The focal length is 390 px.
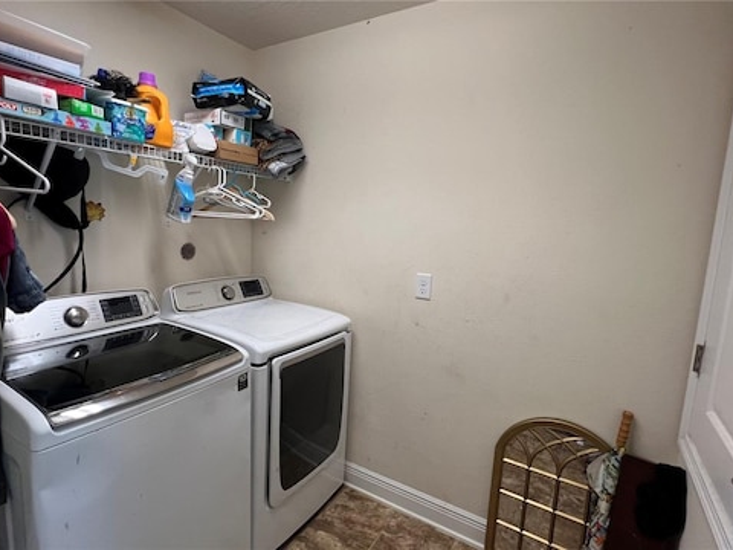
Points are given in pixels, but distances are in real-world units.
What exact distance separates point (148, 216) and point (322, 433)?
1.29 meters

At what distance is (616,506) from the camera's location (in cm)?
138

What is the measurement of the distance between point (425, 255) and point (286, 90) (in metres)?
1.15

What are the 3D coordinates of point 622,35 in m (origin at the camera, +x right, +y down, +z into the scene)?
(0.84, -0.79, 1.35)

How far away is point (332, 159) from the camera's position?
1941 millimetres

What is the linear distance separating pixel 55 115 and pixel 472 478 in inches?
79.7

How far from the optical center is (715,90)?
125 centimetres

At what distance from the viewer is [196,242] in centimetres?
196

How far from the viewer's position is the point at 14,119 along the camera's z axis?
1.00 m

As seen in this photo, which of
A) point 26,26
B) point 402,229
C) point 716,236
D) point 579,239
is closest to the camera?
point 26,26

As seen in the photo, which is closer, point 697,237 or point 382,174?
point 697,237

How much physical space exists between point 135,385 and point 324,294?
3.59ft

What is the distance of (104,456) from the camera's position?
37.8 inches

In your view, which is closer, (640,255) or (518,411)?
(640,255)

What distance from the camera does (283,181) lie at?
209 centimetres

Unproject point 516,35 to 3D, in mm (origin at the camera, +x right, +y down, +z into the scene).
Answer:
(558, -897, 1510)

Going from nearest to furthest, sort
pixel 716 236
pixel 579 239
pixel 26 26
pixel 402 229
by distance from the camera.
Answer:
pixel 26 26 < pixel 716 236 < pixel 579 239 < pixel 402 229

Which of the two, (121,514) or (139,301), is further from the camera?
(139,301)

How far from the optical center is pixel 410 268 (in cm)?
180

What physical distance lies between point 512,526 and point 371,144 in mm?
1743

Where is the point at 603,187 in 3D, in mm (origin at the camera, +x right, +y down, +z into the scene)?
(822, -307, 1423)

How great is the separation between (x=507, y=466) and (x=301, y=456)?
86cm

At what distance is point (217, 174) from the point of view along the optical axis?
189 cm
